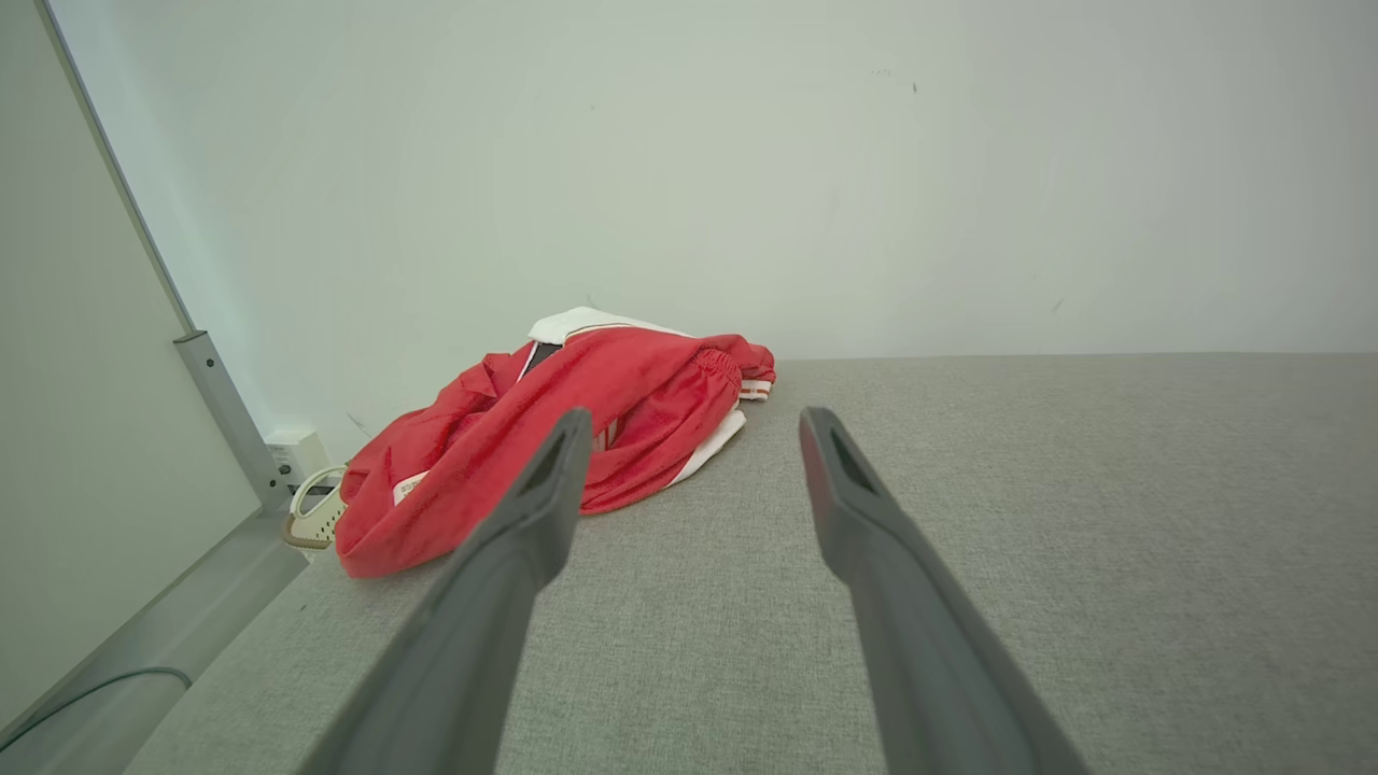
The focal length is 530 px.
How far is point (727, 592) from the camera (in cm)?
24.9
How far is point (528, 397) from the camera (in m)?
0.304
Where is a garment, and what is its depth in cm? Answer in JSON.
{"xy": [658, 380], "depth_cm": 32.7}
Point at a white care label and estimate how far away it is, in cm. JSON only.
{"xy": [409, 482], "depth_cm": 28.4}
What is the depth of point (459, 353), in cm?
75.1
